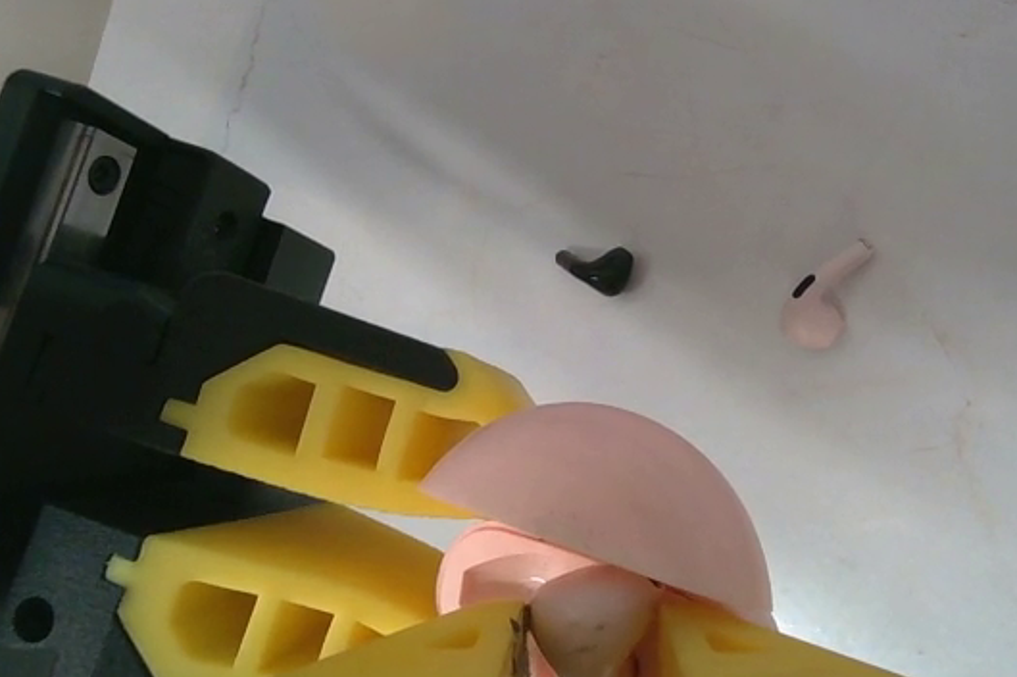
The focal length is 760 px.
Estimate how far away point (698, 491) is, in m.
0.087
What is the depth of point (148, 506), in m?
0.113
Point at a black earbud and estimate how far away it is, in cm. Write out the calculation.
Pixel: (596, 268)
Opposite edges: (564, 271), (633, 271)
Apparent size = 633 − 564 = 69 px
True size ≈ 2.3 cm
Distance from the camera = focal length × true size ÷ apparent size = 760 × 2.3 ÷ 69 = 25.3 cm
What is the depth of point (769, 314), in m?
0.222
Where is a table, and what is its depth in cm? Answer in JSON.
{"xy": [548, 56], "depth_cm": 27.8}
